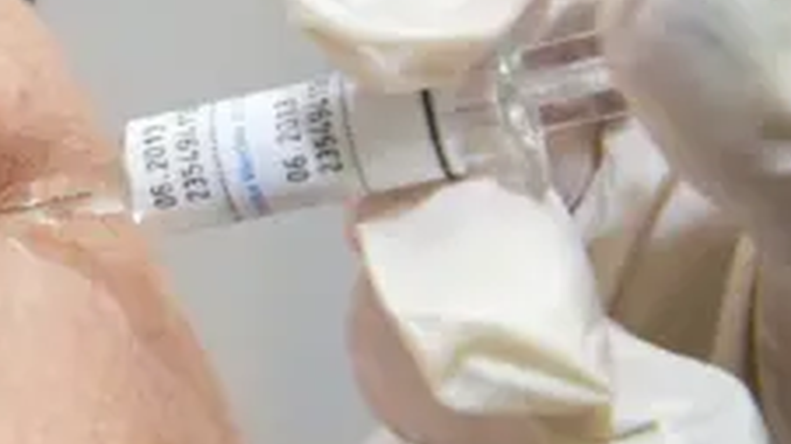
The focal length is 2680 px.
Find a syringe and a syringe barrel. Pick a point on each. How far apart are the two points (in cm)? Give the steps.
Syringe: at (341, 145), depth: about 21.6 cm
Syringe barrel: at (278, 152), depth: about 21.7 cm
Gap in the image plane: about 0.5 cm
Depth gap = 21.7 - 21.6 = 0.1 cm
Total distance = sqrt(gap in the image plane^2 + depth gap^2) = sqrt(0.5^2 + 0.1^2) = 0.5 cm
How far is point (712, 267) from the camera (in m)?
0.243
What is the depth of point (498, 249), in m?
0.211
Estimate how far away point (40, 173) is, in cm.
21.6
